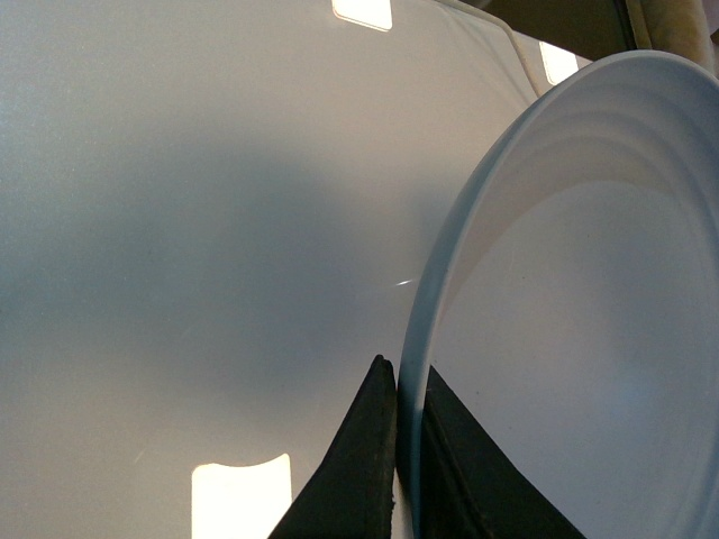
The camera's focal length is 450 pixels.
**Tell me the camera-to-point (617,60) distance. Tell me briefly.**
About 11.6 cm.

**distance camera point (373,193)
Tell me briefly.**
Around 40.1 cm.

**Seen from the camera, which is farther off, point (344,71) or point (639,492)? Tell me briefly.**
Point (344,71) is the farther one.

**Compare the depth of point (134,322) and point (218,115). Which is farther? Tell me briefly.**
Point (218,115).

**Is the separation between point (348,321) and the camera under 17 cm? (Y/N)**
N

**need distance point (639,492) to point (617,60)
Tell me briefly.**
~14.9 cm

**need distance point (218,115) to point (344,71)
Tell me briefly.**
13.6 cm or so.

